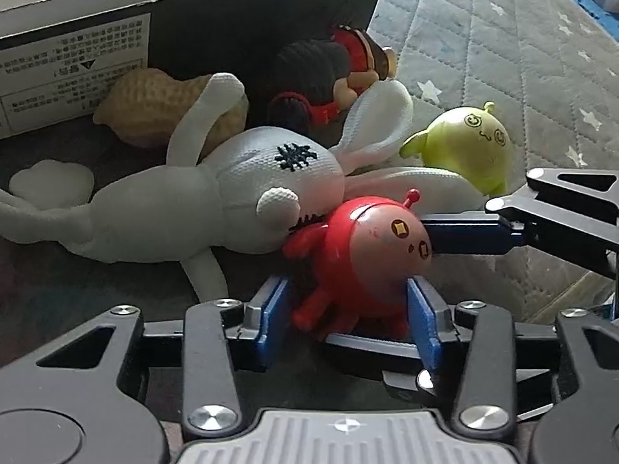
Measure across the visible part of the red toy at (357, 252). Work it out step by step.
Real span ≈ 4.4 cm
Opposite edges: (350, 200), (366, 318)
Span in the image = √((366 − 350)² + (318 − 200)²) = 119 px
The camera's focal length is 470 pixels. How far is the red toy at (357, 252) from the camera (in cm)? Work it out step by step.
Depth = focal length × real span / span in the image = 470 × 4.4 / 119 = 17.4 cm
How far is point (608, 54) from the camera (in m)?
0.49
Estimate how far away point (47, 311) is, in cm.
15.0
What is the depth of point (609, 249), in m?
0.15
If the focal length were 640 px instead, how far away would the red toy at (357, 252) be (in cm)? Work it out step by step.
Depth = focal length × real span / span in the image = 640 × 4.4 / 119 = 23.7 cm
